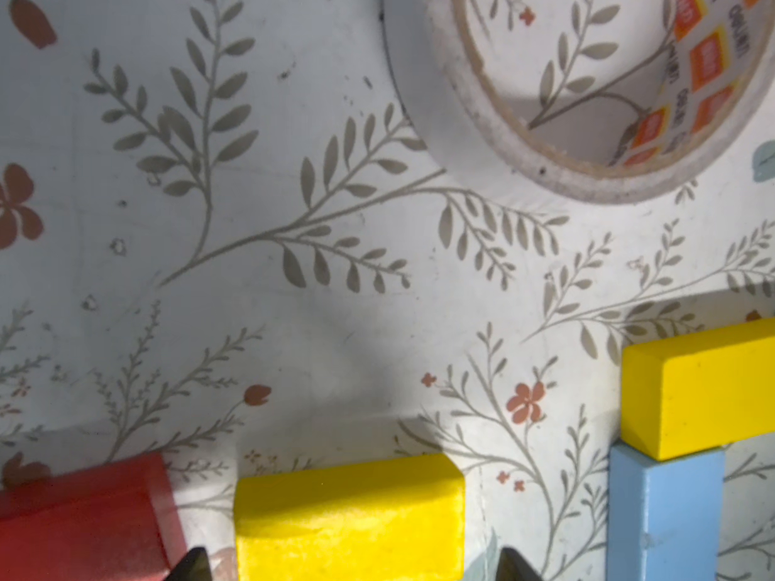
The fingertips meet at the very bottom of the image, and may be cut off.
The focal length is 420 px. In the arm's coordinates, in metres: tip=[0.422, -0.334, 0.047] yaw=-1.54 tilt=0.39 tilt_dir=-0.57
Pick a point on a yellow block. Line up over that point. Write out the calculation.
Yellow block: at (349, 536)
Spot straight below the gripper: (342, 542)
Error right in the image ≈ 0.002 m
Error up in the image ≈ 0.001 m
Image right, in the arm's axes = (cos(yaw), sin(yaw)) = (cos(-1.54), sin(-1.54)) = (0.031, -1.000)
Image up, in the arm's axes = (-sin(yaw), cos(yaw)) = (1.000, 0.031)
Move = error right × image right + error up × image up = 0.002 × (0.031, -1.000) + 0.001 × (1.000, 0.031) = (0.001, -0.002) m
Goal = tip + move = (0.422, -0.334) + (0.001, -0.002) = (0.423, -0.336) m
Length of the move = √(0.001² + (-0.002)²) = 0.002 m
Lined up before moving (within 0.02 m)? 0.002 < 0.02, so yes
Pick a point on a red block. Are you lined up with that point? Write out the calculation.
Red block: at (10, 575)
Spot straight below the gripper: (342, 542)
Error right in the image ≈ -0.073 m
Error up in the image ≈ 0.001 m
Image right, in the arm's axes = (cos(yaw), sin(yaw)) = (cos(-1.54), sin(-1.54)) = (0.031, -1.000)
Image up, in the arm's axes = (-sin(yaw), cos(yaw)) = (1.000, 0.031)
Move = error right × image right + error up × image up = -0.073 × (0.031, -1.000) + 0.001 × (1.000, 0.031) = (-0.001, 0.073) m
Goal = tip + move = (0.422, -0.334) + (-0.001, 0.073) = (0.421, -0.261) m
Length of the move = √((-0.001)² + 0.073²) = 0.073 m
Lined up (within 0.02 m)? 0.073 ≥ 0.02, so no
